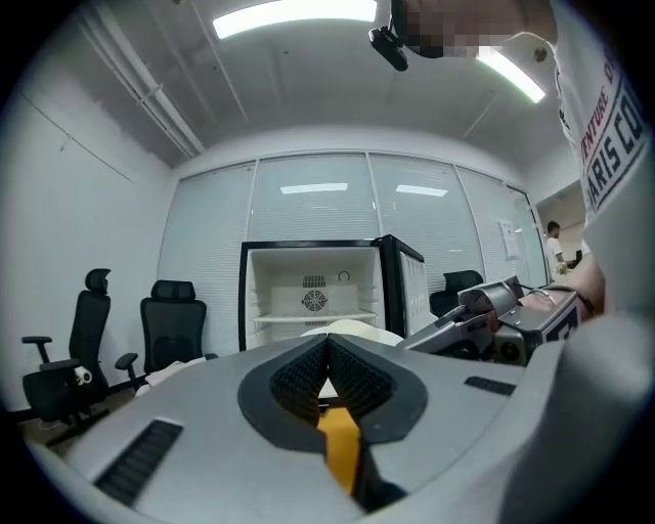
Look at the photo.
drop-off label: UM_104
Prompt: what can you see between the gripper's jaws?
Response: there's a yellow-orange strip showing between the dark jaws, but i can't tell if it's being held or is part of the gripper.

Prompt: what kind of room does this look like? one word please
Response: office

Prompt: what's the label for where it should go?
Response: it's UM_104

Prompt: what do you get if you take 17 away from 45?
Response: 45 minus 17 is 28.

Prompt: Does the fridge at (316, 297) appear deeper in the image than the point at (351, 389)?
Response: yes

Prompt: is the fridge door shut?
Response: no, the fridge door is open.

